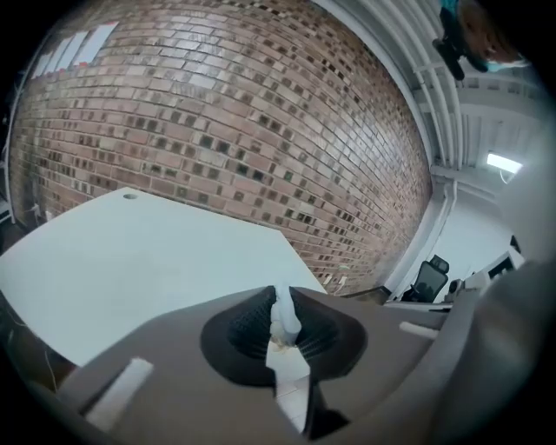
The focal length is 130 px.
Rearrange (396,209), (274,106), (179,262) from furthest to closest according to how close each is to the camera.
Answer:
1. (396,209)
2. (274,106)
3. (179,262)

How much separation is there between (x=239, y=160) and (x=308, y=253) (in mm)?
719

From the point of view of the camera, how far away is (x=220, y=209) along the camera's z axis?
57.8 cm

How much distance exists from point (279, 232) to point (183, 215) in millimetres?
448

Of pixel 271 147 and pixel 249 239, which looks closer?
pixel 249 239

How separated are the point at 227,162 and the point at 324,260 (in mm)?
940

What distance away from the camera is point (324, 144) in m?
0.62

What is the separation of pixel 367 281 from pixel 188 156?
91.23 inches

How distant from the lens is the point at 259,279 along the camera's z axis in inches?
12.66

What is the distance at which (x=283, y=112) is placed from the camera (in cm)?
49.9

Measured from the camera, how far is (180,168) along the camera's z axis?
45.0 cm

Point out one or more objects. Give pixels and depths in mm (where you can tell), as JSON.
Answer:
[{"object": "small twisted white tissue", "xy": [284, 317]}, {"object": "brick wall", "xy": [217, 114], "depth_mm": 418}, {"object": "table", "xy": [130, 253]}]

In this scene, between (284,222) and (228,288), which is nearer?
(228,288)

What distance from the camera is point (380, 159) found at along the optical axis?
31.94 inches

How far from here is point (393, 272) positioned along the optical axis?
2.09 metres

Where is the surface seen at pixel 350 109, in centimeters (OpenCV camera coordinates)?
(43.2, -67.6, 58.3)

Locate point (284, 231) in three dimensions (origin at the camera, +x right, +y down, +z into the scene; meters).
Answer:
(0.035, 0.058, 0.748)

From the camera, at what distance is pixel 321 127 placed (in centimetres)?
57.9
